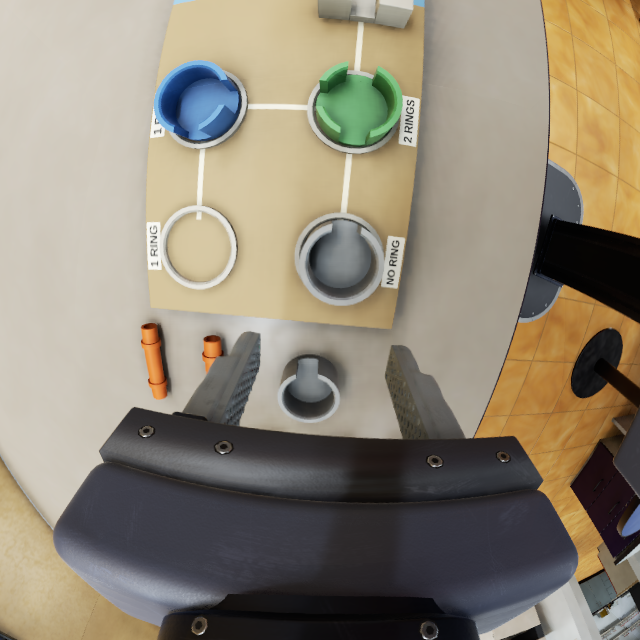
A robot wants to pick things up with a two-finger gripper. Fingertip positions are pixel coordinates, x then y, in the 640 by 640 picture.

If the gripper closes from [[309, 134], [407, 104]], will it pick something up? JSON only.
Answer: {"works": true}

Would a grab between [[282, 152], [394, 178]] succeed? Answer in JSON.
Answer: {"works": false, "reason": "slips"}

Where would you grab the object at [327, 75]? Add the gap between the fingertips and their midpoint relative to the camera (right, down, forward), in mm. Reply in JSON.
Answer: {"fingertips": [[299, 98], [408, 130]], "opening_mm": 72, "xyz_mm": [22, -130, 165]}

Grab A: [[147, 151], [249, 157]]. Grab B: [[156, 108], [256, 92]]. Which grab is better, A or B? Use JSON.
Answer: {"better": "B", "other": "slips"}

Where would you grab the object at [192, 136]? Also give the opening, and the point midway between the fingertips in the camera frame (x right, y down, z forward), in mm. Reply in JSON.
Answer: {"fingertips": [[173, 149], [241, 67]], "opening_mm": 72, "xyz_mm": [-75, -140, 163]}

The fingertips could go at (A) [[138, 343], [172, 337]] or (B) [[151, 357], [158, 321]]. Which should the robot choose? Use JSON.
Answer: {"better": "A", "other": "finger_hits_object"}

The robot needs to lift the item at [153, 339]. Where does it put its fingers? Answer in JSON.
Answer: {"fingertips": [[142, 358], [174, 361]]}

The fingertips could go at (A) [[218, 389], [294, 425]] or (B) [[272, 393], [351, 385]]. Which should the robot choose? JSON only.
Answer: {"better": "B", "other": "misses"}

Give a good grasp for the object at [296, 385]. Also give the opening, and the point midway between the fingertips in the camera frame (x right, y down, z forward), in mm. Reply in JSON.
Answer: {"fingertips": [[268, 378], [350, 385]], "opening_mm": 71, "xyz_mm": [-9, 54, 265]}

